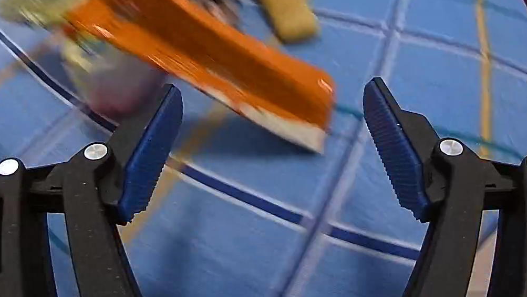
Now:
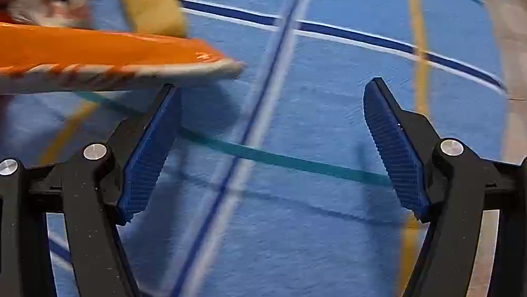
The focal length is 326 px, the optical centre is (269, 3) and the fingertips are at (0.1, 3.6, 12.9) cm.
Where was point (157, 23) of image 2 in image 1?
[297, 24]
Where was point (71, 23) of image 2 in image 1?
[227, 21]
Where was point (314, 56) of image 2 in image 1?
[411, 54]
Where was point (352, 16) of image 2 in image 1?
[437, 25]
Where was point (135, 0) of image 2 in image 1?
[278, 7]
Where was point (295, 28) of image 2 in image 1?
[397, 32]
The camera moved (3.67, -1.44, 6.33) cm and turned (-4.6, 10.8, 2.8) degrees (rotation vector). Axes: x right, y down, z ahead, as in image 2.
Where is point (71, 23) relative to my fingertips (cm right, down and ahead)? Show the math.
Same point in image 1: (227, 21)
Lens distortion: too large to triangulate
Estimated depth ≈ 15.5 cm
Right of the camera ≈ -10.9 cm
Down from the camera ≈ 1.1 cm
From the fingertips = (right, down, depth) − fingertips = (-10.9, 1.1, 15.5) − (0.1, 3.6, 12.9) = (-11.0, -2.5, 2.6) cm
Between the fingers? no
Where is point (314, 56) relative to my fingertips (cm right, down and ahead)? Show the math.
Same point in image 1: (411, 54)
Lens distortion: too large to triangulate
Estimated depth ≈ 17.0 cm
Right of the camera = (x − centre x) × depth ÷ focal length = (314 − 269) × 17.0 ÷ 326 = 2.3 cm
Down from the camera = (y − centre y) × depth ÷ focal length = (56 − 3) × 17.0 ÷ 326 = 2.8 cm
From the fingertips = (right, down, depth) − fingertips = (2.3, 2.8, 17.0) − (0.1, 3.6, 12.9) = (2.2, -0.8, 4.1) cm
Between the fingers? no
